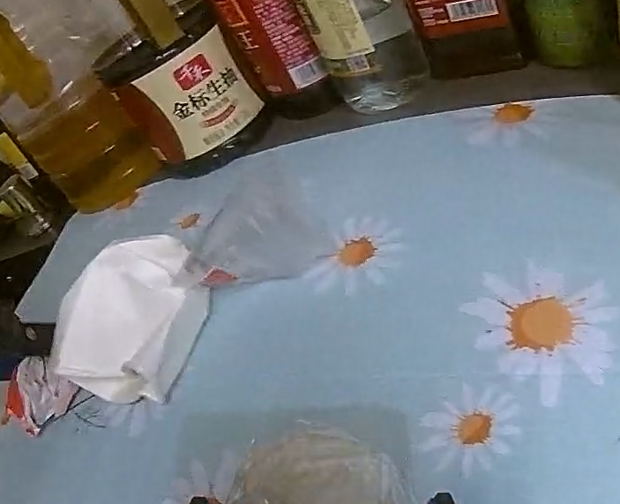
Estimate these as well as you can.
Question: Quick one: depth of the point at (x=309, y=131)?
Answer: Its depth is about 38.1 cm.

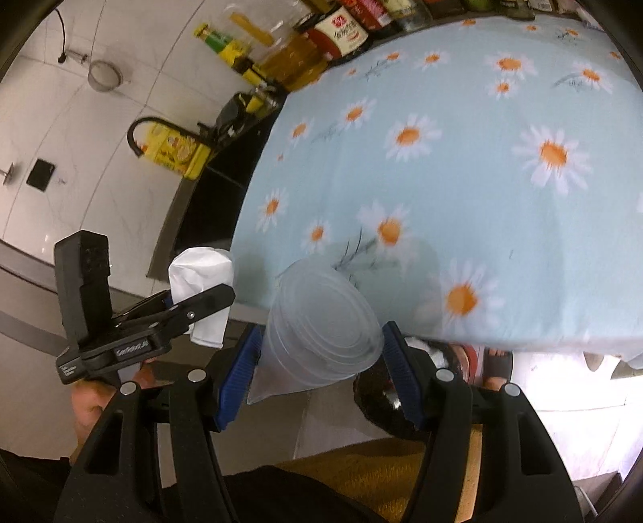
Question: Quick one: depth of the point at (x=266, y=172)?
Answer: Its depth is about 34.7 cm.

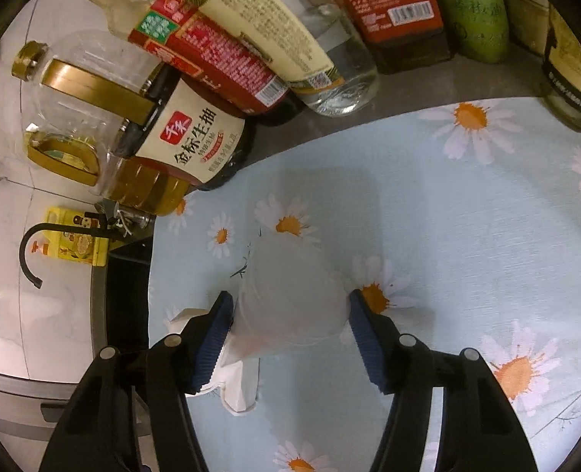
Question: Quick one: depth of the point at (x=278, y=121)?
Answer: Its depth is about 18.8 cm.

